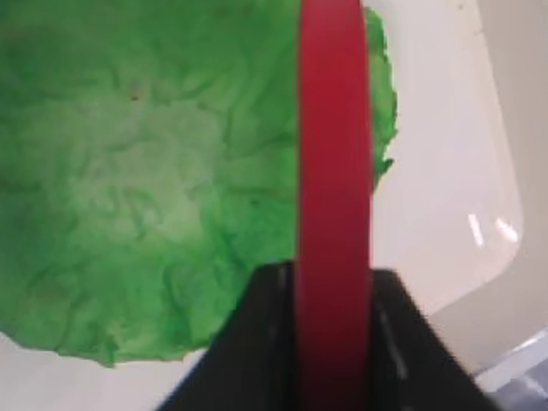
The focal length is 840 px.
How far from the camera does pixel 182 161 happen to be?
8.39 inches

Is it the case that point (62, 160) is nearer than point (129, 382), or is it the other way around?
point (62, 160)

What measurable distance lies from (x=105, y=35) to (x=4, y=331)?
0.08 m

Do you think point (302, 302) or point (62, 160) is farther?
point (62, 160)

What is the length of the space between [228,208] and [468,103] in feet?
0.29

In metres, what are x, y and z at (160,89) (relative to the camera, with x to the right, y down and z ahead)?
(-0.028, -0.028, 0.204)

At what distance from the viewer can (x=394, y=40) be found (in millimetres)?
245

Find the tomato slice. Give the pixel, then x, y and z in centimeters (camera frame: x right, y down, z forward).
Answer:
(336, 148), at (0.7, -0.6, 8.8)

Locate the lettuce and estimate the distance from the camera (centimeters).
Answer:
[95, 148], 20.3 centimeters

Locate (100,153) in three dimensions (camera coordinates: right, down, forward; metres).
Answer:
(-0.042, -0.013, 0.204)

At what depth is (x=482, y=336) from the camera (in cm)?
28.2

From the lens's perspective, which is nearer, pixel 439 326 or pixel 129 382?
pixel 129 382

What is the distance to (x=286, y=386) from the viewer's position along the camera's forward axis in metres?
0.10

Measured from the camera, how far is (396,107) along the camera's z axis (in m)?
0.23

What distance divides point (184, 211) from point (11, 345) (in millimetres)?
61

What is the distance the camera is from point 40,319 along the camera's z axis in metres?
0.21

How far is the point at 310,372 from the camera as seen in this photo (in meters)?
0.10

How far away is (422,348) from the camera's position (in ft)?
0.31

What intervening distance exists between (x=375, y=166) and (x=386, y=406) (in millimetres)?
149
